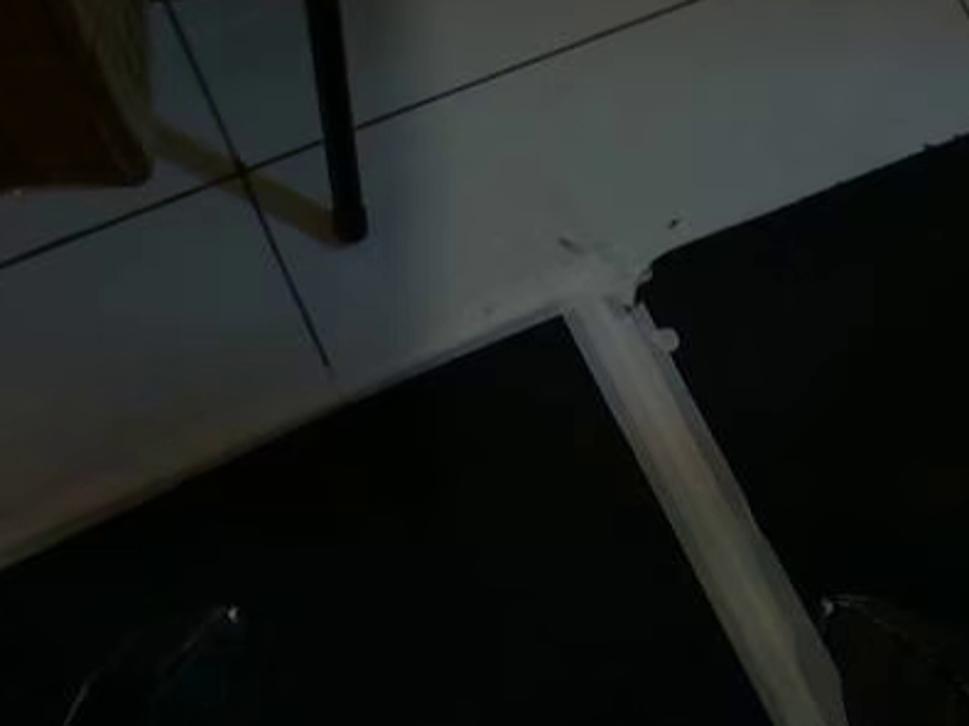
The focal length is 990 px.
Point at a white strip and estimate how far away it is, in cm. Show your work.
Position in the image: (746, 589)
Edge pixels: (718, 613), (785, 578)
Size in pixels = √((785 − 718)² + (613 − 578)²) = 76 px
Physical size ≈ 5.8 cm
Depth = focal length × physical size / size in pixels = 990 × 5.8 / 76 = 75.6 cm
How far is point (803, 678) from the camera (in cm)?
72.7
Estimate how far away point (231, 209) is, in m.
0.75
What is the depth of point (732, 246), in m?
0.77
